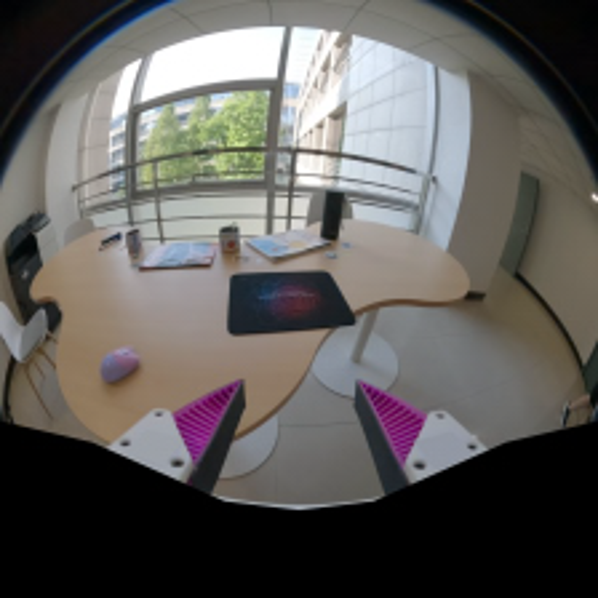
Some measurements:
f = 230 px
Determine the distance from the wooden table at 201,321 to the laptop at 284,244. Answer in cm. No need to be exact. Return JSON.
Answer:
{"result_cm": 48}
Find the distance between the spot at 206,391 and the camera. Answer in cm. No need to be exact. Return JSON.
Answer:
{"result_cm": 36}
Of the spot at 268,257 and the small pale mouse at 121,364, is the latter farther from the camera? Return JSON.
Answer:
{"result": false}
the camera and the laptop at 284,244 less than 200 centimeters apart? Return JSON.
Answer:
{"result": true}
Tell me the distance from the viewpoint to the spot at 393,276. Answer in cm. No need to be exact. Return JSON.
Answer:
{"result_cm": 76}
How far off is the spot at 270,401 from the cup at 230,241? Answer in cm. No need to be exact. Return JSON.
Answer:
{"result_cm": 57}
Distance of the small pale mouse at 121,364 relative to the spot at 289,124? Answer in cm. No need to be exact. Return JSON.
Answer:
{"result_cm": 212}
